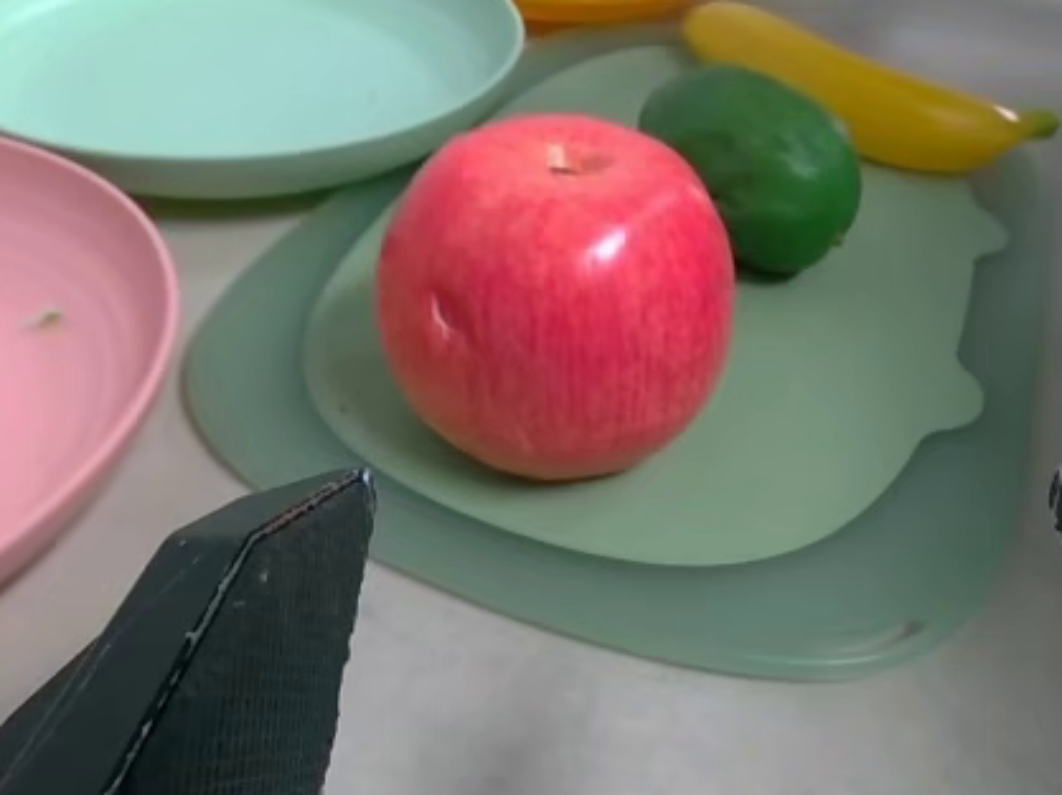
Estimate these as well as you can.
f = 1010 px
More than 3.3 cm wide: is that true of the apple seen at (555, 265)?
yes

